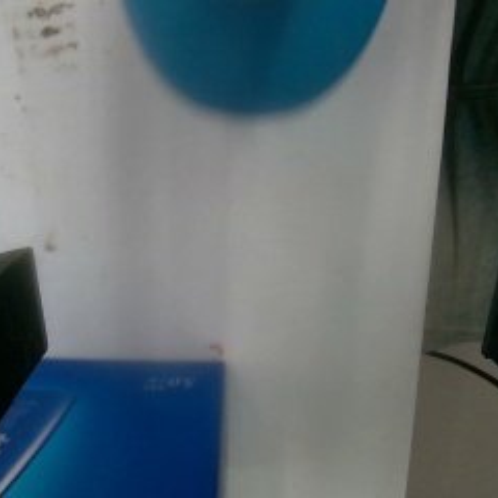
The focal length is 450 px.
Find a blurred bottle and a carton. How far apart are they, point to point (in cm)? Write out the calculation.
Blurred bottle: at (256, 50), depth: about 27.0 cm
Carton: at (121, 426), depth: about 25.6 cm
Gap in the image plane: about 23.4 cm
Depth gap = 27.0 - 25.6 = 1.4 cm
Distance = sqrt(gap in the image plane^2 + depth gap^2) = sqrt(23.4^2 + 1.4^2) = 23.4 cm
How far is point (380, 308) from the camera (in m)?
0.313
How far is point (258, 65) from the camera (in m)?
0.272
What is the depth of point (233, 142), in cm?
28.6
